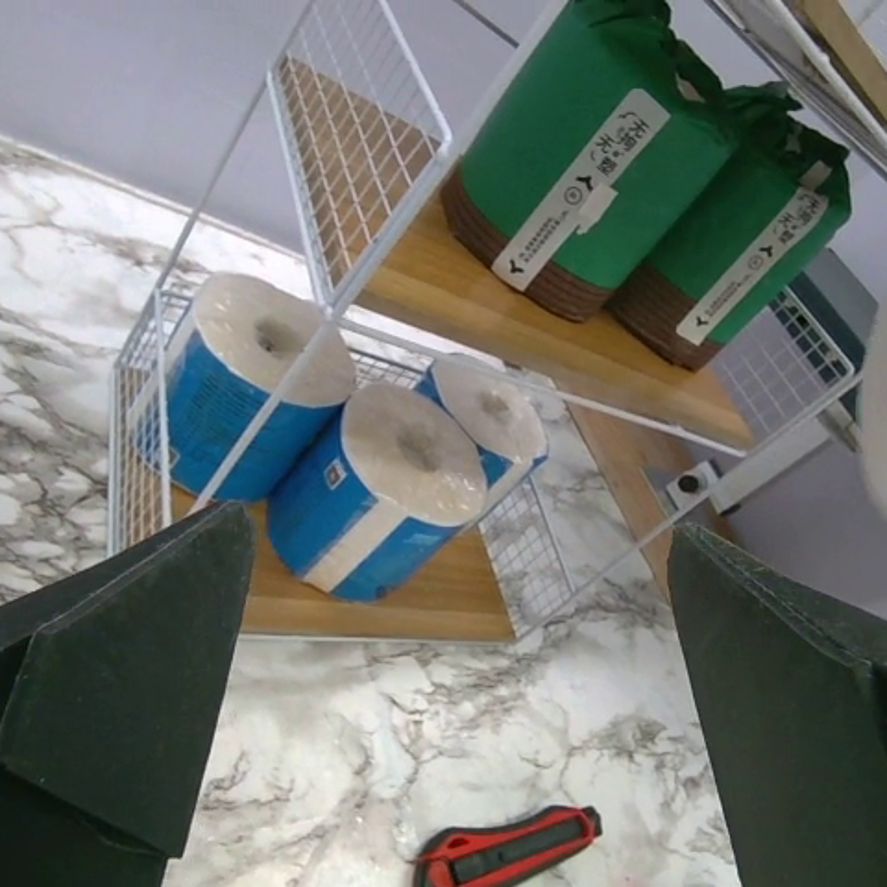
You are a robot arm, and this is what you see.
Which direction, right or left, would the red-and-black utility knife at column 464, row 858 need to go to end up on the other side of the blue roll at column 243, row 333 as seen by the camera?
Left.
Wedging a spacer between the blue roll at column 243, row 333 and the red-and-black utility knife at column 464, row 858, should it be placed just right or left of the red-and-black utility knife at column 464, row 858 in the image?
Left.
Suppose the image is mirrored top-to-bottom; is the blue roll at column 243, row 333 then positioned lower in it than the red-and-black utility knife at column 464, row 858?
Yes.
